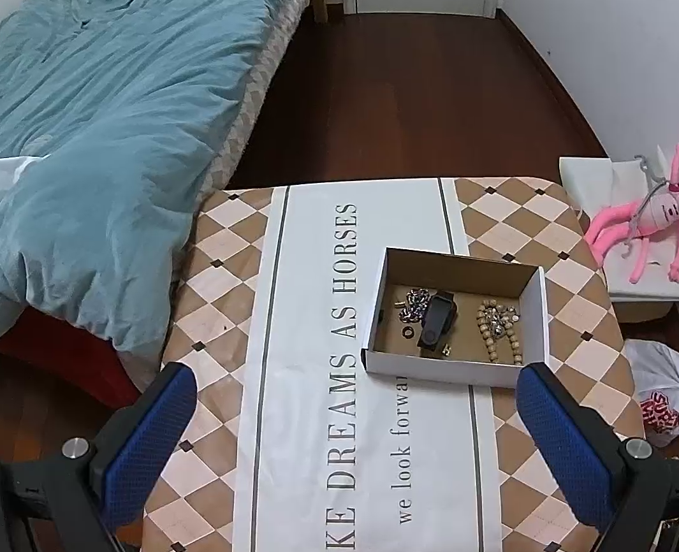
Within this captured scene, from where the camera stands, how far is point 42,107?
64.2 cm

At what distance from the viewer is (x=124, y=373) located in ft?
1.629

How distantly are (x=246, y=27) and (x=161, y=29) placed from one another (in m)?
0.241

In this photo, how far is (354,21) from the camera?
1.911 metres

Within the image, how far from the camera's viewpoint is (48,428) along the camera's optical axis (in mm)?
811

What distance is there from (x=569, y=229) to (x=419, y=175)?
0.751 metres

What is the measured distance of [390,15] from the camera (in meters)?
1.944

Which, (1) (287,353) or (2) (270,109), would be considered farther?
(2) (270,109)

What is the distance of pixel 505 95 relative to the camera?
4.652 ft

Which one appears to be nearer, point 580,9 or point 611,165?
point 611,165

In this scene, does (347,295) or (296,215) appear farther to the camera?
(296,215)

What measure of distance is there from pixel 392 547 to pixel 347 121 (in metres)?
1.338

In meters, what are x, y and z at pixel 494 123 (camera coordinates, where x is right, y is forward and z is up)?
(0.586, 1.318, 0.570)

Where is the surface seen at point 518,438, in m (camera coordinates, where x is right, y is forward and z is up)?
(0.186, 0.356, -0.174)

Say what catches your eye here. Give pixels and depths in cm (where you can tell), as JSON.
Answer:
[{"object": "box", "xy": [536, 315], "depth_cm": 37.2}, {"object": "limp bead necklace", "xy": [498, 328]}, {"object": "table", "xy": [287, 456], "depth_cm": 37.0}]

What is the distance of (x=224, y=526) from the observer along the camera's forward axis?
1.083 ft

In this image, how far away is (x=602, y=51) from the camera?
952mm

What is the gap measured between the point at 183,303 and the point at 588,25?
1543 millimetres
